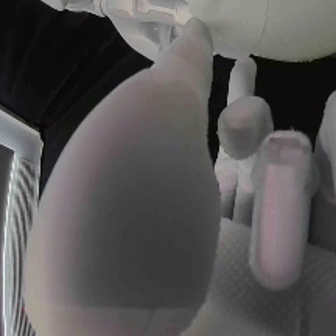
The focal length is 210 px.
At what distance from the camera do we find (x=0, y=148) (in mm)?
1296

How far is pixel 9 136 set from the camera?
137.7 cm

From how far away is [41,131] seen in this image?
1.66 m

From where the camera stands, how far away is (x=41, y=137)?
1653 mm

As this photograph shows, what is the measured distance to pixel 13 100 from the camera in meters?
1.33
